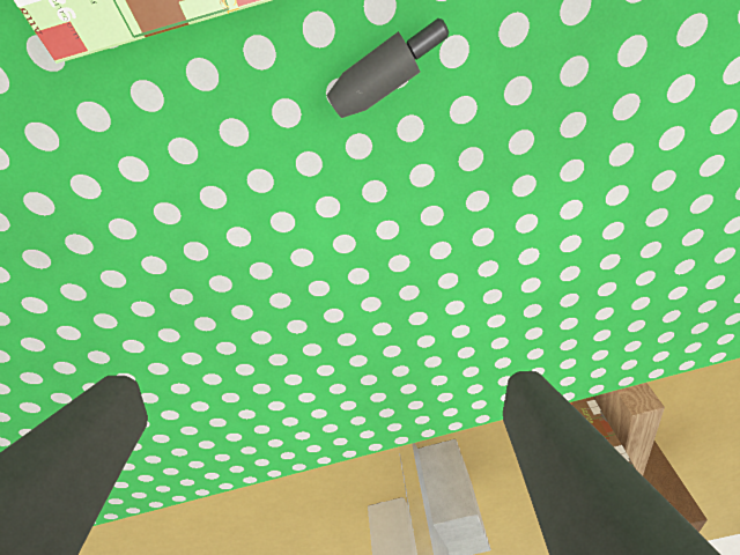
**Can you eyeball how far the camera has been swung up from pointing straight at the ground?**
41°.

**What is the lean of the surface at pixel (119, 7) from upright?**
90°.

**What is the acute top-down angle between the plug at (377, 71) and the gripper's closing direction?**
33°.

